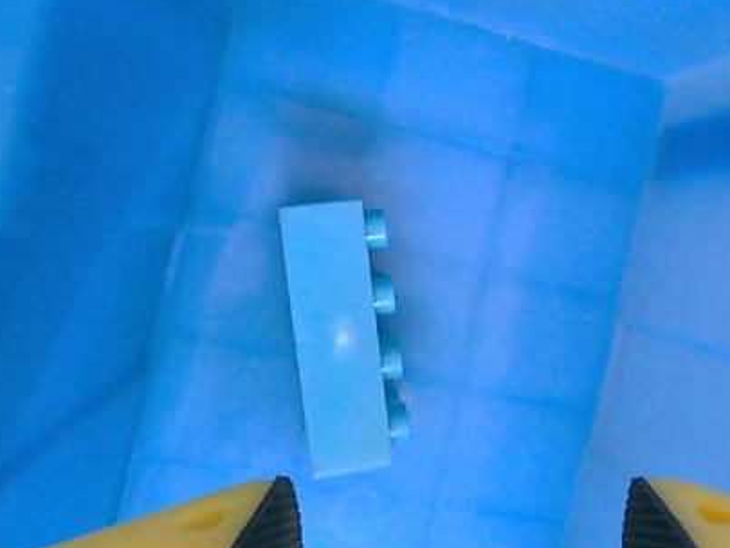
closest to cam between the spot at pixel 267,435 and the spot at pixel 716,332? the spot at pixel 716,332
depth of the spot at pixel 462,419 20.1 centimetres
How much deeper does the spot at pixel 354,480 sit in the image than the spot at pixel 128,164? 6.4 centimetres
i need the depth for the spot at pixel 397,280 19.7 centimetres
How far is the spot at pixel 321,96 from me, looking through this camera? 19.1 centimetres
Judging from the image, how far is the spot at pixel 267,435 from the spot at pixel 397,280? 5.5 centimetres
